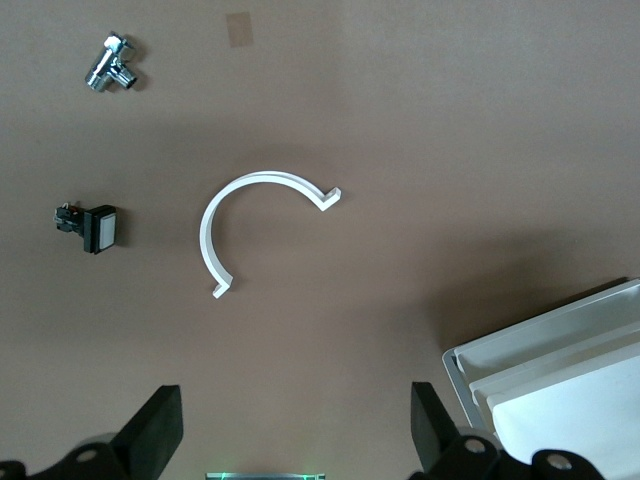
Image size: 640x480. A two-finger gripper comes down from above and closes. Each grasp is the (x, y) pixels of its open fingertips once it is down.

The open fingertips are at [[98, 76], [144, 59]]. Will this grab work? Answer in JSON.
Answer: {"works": false, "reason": "finger_hits_object"}

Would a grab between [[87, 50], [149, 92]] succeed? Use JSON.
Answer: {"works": true}

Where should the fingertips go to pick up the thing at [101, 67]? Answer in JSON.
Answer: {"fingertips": [[93, 50], [145, 90]]}

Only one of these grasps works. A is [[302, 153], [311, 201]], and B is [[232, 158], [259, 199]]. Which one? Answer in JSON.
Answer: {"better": "B", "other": "off_balance"}

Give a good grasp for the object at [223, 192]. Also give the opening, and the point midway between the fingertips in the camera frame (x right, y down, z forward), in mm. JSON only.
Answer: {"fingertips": [[215, 181], [234, 201]], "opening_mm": 29, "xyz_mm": [-111, -60, 437]}

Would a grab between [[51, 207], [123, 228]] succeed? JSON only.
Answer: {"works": true}

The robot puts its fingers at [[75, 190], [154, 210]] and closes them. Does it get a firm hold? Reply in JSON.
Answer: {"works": false, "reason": "slips"}

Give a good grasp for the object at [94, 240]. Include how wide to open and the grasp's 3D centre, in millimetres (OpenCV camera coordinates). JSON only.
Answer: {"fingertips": [[80, 247], [102, 190]], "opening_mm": 81, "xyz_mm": [-268, -28, 444]}

